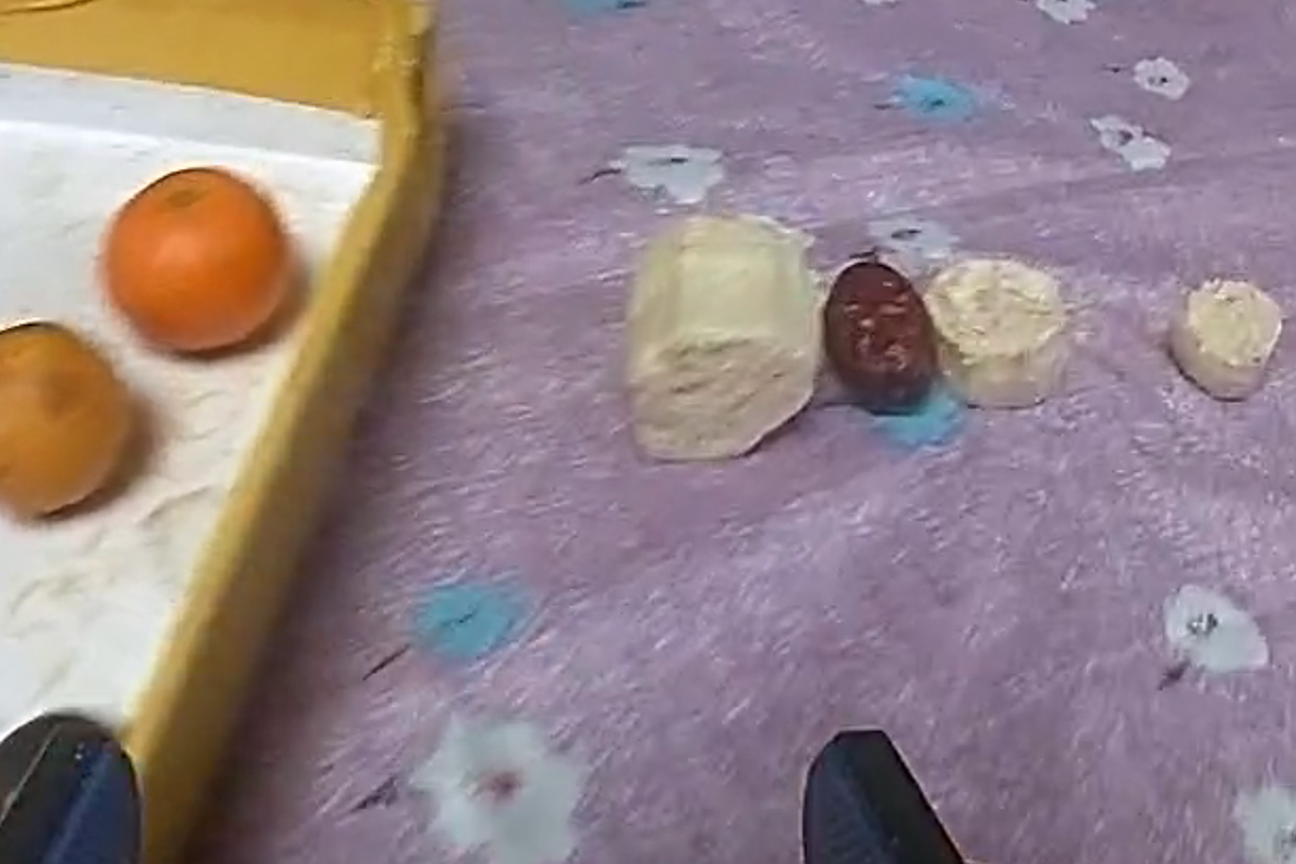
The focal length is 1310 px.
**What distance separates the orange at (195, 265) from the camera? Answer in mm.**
about 218 mm

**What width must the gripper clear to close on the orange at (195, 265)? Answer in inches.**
about 1.2 in

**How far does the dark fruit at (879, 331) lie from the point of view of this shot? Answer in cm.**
about 21.5 cm

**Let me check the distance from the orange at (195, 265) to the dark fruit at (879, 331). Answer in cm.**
about 11.7 cm

